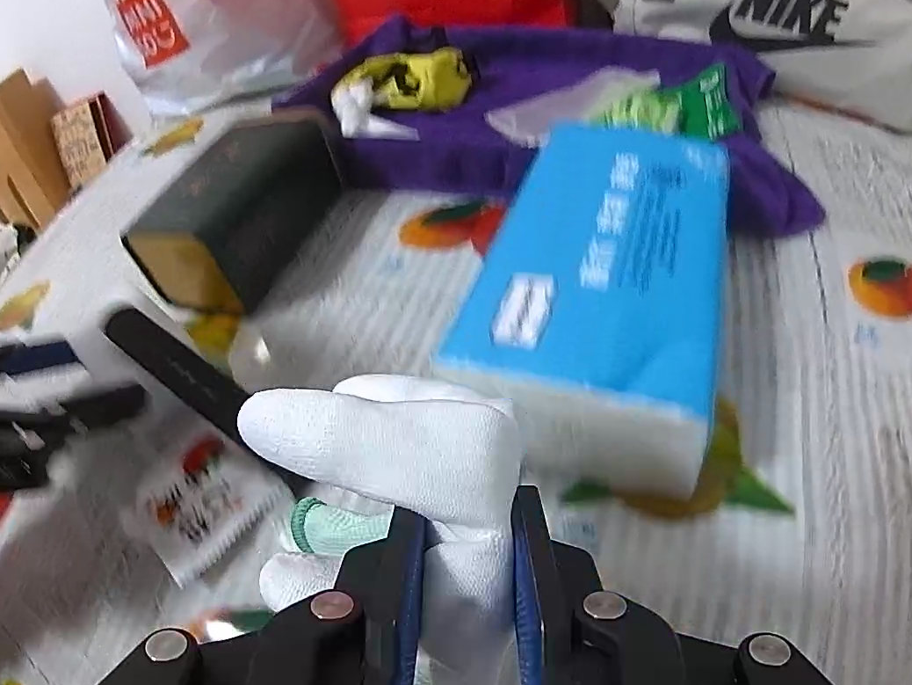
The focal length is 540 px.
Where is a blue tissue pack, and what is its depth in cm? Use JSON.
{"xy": [598, 285], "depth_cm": 17.1}
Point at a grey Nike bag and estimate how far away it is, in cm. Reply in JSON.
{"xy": [783, 3], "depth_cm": 29.6}
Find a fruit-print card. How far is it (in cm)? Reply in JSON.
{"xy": [203, 496], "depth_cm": 20.5}
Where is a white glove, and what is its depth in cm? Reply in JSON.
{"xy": [405, 443], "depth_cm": 10.9}
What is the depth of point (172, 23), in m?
0.390
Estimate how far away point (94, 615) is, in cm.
18.0
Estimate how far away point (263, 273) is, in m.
0.276
